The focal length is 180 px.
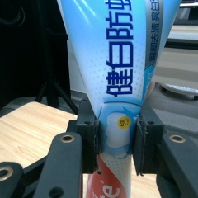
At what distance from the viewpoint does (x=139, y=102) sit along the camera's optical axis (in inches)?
3.15

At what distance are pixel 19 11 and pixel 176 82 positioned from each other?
4.326ft

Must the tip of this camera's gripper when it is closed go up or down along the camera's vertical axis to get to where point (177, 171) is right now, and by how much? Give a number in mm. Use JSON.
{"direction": "down", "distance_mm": 17}

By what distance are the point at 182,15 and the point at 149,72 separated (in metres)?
1.94

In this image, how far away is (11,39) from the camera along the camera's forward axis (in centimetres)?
139.5

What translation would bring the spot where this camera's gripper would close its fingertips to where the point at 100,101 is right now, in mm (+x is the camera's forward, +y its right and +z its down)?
(-33, -7, -6)

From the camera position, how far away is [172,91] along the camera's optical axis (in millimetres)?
1806

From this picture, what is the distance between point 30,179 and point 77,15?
0.06 meters

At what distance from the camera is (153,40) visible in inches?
2.84

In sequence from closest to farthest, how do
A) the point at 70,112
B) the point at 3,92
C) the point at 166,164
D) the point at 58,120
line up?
the point at 166,164 → the point at 58,120 → the point at 3,92 → the point at 70,112

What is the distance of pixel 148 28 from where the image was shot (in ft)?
0.23

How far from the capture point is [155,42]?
73mm

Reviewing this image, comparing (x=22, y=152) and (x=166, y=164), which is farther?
(x=22, y=152)

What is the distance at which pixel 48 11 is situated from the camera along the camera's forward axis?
1.36 metres

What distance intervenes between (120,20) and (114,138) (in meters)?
0.05

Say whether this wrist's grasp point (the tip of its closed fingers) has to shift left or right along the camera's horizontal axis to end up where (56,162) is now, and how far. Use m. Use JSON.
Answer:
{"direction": "left", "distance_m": 0.021}

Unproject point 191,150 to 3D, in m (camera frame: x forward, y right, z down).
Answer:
(0.064, 0.033, 0.018)

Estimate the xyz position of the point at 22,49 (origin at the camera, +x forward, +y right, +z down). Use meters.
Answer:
(1.502, -0.645, -0.415)

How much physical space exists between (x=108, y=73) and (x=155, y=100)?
1790mm

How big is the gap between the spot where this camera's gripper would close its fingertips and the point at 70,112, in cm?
161.8

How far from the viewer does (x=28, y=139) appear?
1.499ft

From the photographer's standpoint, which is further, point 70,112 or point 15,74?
point 70,112

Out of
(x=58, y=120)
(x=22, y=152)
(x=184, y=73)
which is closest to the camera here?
(x=22, y=152)

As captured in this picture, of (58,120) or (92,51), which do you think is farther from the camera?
(58,120)

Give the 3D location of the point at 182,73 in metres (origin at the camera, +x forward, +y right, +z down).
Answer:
(1.291, 0.595, -0.187)

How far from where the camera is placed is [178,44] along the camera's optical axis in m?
0.95

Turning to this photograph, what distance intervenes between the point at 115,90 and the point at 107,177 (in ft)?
0.15
